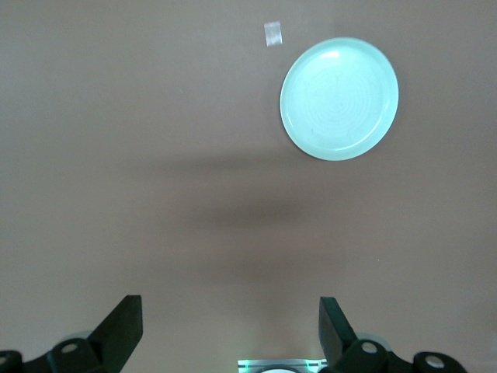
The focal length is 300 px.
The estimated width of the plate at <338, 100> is 7.3 inches.
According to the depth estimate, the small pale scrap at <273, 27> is 17.8 inches from the camera.
